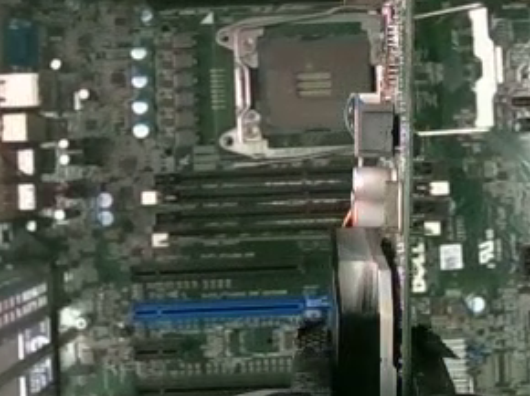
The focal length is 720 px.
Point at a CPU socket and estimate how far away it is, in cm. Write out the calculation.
Location: (302, 68)
Endpoints: (297, 16), (302, 157)
Size in the image = √((302 - 297)² + (157 - 16)²) = 141 px
True size ≈ 7.5 cm
Depth = focal length · true size / size in the image = 720 · 7.5 / 141 = 38.3 cm
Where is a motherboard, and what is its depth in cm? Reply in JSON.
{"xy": [180, 68], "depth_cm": 38.2}
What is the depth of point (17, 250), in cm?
36.3
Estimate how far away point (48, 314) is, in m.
0.373
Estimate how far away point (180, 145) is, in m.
0.380
